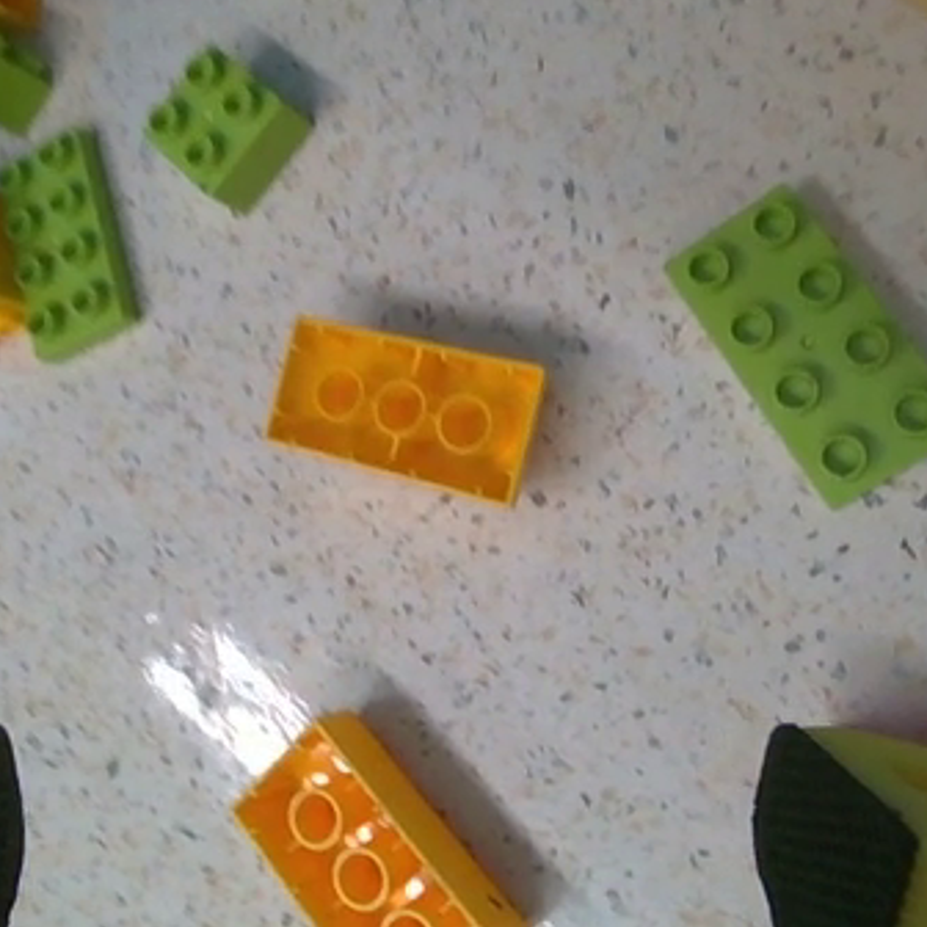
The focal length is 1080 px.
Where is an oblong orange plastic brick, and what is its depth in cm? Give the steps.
Pixel: (373, 881)
Edge pixels: (312, 923), (441, 820)
Size in the image = √((441 - 312)² + (923 - 820)²) = 165 px
Actual size ≈ 3.6 cm
Distance = focal length × actual size / size in the image = 1080 × 3.6 / 165 = 23.6 cm
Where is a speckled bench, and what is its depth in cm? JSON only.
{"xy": [644, 622], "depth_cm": 23.8}
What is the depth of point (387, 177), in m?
0.28
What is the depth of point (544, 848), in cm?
23.9
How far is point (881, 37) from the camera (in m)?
0.23
